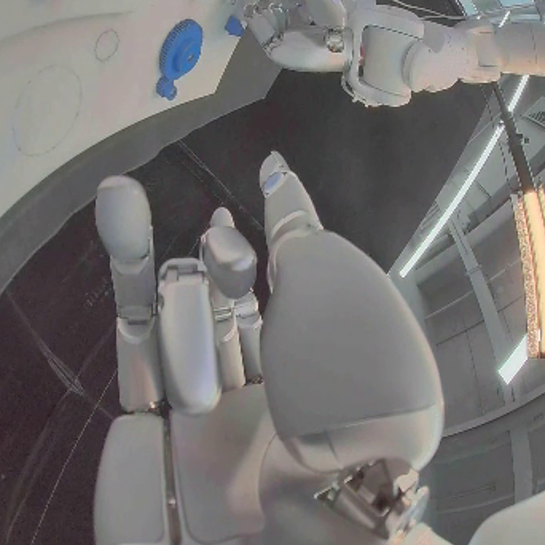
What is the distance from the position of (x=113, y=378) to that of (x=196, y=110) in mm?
650

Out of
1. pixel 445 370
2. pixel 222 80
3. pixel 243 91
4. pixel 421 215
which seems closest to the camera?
pixel 222 80

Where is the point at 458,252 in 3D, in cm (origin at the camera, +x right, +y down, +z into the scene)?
(237.7, -16.7, 213.2)

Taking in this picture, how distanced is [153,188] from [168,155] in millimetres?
121

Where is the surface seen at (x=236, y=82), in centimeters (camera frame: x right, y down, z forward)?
(-8.3, -33.8, 40.1)

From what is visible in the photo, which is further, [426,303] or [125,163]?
[426,303]

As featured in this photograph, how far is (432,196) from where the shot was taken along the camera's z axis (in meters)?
1.062

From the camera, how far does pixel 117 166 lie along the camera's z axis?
0.231 m

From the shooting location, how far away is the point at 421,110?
866mm

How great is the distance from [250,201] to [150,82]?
2.482 feet

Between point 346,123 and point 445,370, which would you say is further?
point 445,370

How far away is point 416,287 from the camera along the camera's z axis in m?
2.467

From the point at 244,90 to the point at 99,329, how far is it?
70.4 centimetres

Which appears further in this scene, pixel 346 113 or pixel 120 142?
pixel 346 113

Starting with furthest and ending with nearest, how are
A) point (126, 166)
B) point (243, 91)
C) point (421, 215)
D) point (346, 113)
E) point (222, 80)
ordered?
point (421, 215) → point (346, 113) → point (243, 91) → point (222, 80) → point (126, 166)

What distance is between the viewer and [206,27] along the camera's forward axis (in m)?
0.192

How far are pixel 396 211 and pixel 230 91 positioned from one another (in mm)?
1077

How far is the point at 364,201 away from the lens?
1.075m

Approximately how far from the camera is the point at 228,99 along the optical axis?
1.426 ft

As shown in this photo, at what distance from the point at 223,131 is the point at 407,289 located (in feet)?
7.955

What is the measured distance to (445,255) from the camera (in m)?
2.253

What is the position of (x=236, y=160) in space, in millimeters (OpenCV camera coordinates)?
(-158, -389, 876)

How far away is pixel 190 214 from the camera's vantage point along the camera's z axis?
0.767 m
